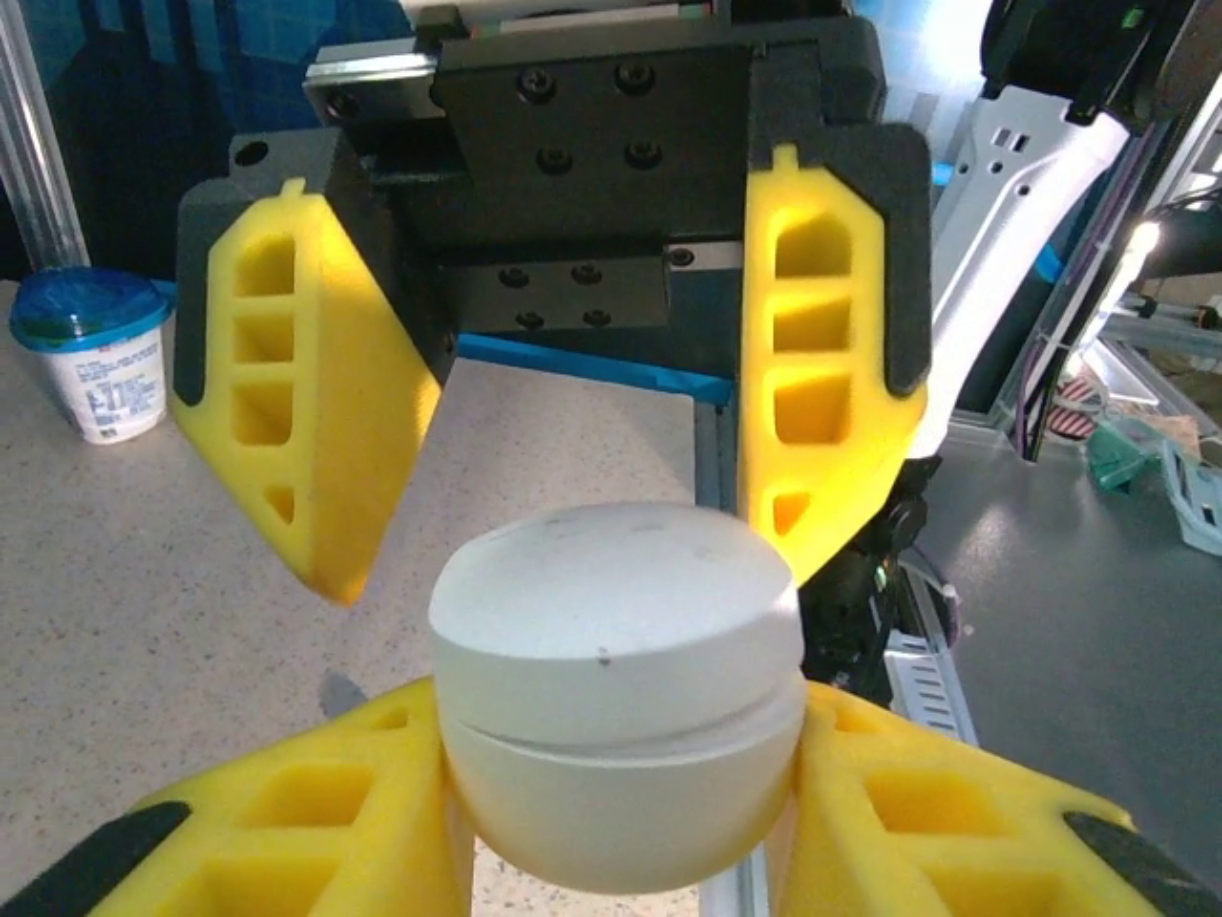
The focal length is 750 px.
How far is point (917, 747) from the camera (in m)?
0.07
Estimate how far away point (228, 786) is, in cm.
6.4
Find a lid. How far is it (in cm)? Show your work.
Location: (621, 621)
Endpoints: (434, 642), (797, 607)
Size in the image = √((797 - 434)² + (642 - 607)²) = 365 px
Actual size ≈ 3.4 cm
Depth = focal length · actual size / size in the image = 750 · 3.4 / 365 = 7.0 cm
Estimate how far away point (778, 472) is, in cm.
10.1
